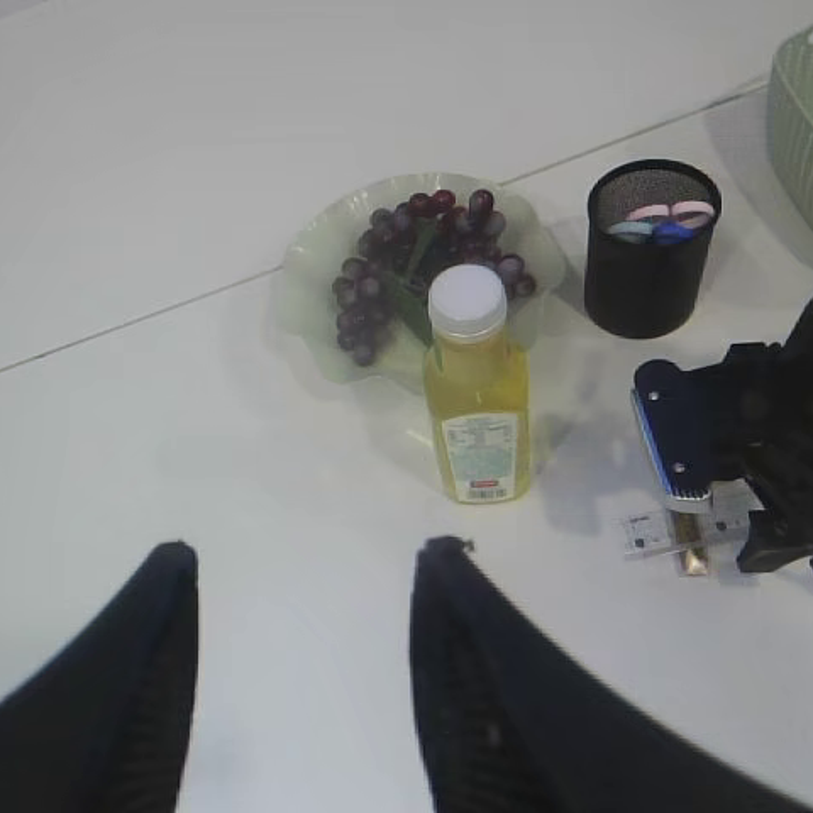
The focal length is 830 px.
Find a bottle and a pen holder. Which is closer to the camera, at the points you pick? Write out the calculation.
Bottle: pixel (476, 371), depth ≈ 45.7 cm
Pen holder: pixel (642, 287), depth ≈ 57.6 cm
Depths: 45.7 < 57.6
Closer: bottle
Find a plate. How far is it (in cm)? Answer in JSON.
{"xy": [307, 305], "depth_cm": 67.4}
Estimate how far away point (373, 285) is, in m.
0.666
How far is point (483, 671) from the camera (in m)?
0.084
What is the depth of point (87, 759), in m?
0.069
